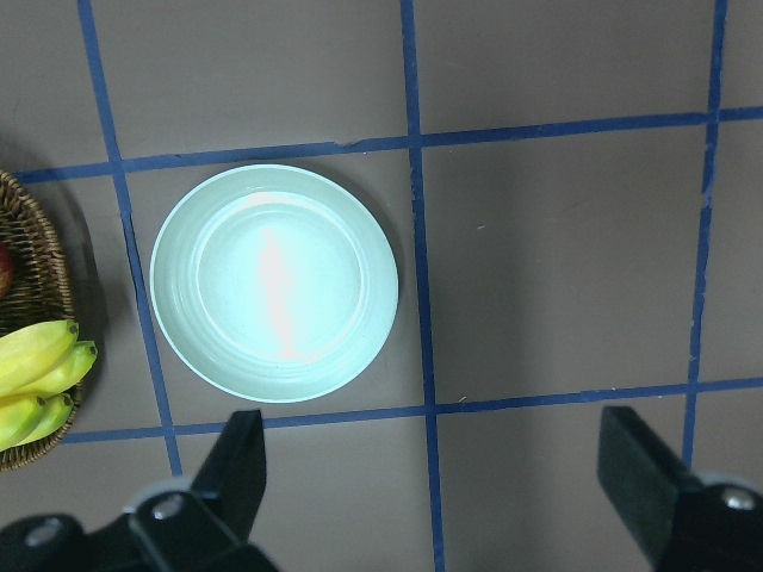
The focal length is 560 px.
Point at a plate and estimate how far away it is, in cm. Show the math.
Location: (274, 273)
Opposite edges: (150, 283), (397, 283)
Size in the image = 397 − 150 = 247 px
True size ≈ 19.7 cm
Distance = focal length × true size / size in the image = 560 × 19.7 / 247 = 44.7 cm
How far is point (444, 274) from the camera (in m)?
0.473
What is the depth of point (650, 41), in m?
0.428
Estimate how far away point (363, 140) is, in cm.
44.2
